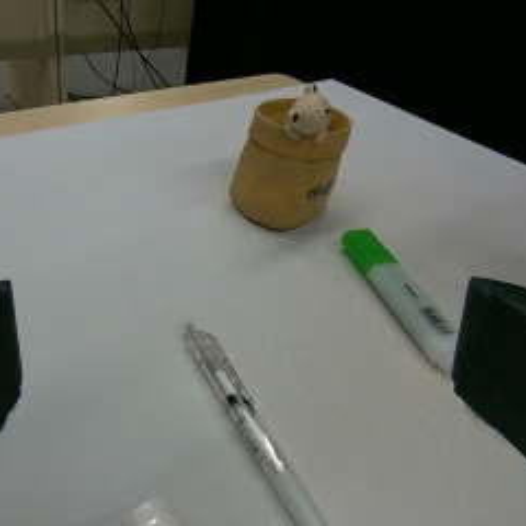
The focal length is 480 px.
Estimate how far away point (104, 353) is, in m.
0.251
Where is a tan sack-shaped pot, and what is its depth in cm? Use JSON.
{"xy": [290, 165], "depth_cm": 32.8}
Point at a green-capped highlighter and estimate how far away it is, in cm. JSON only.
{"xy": [399, 294], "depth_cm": 29.7}
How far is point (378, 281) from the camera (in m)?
0.311
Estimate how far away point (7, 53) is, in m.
1.604
